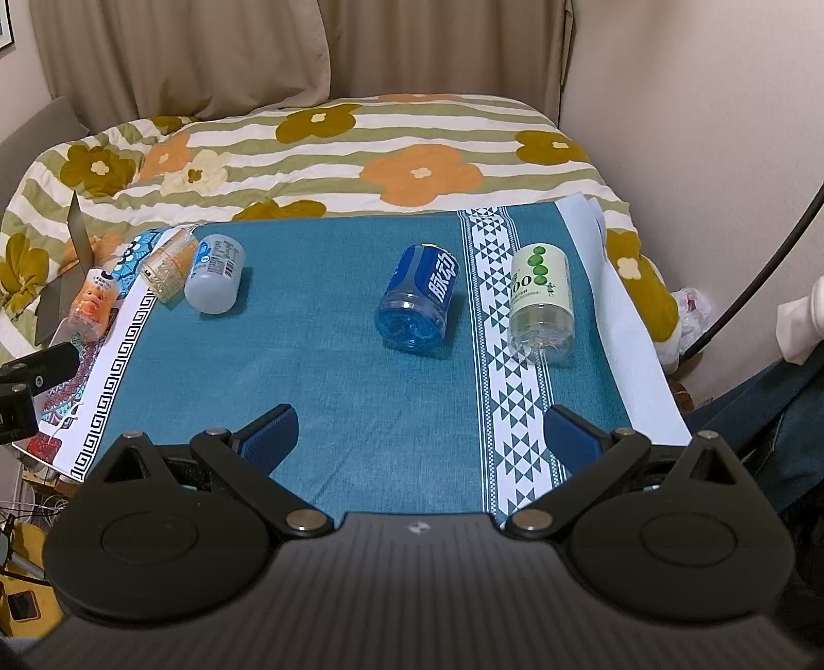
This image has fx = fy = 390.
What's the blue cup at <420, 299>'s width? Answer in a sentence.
The true width of the blue cup at <420, 299> is 5.8 cm.
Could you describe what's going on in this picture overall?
A black two-jawed gripper reaches over a table covered with a patterned cloth, where several cups or bottle-like containers and a small figure are set out. Behind the table is a bed with a floral bedspread, with drawn curtains beyond it. Part of a person in dark trousers shows at the right edge.
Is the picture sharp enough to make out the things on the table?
Yes, it's fairly clear and evenly lit.
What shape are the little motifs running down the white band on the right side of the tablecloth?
They are mostly small triangles arranged in geometric patterns.
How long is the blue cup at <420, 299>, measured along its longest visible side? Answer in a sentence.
The real-world length of the blue cup at <420, 299> comes to approximately 10.4 cm.
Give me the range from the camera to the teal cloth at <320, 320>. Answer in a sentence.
The camera sees the teal cloth at <320, 320> at a depth of 39.1 cm.
